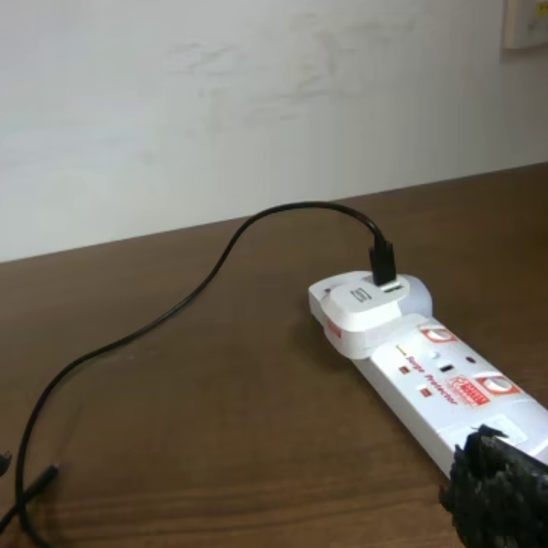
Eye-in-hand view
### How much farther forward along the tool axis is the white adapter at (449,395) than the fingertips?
~16.0cm

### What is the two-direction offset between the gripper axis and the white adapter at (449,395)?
right: 12.8cm, down: 11.2cm

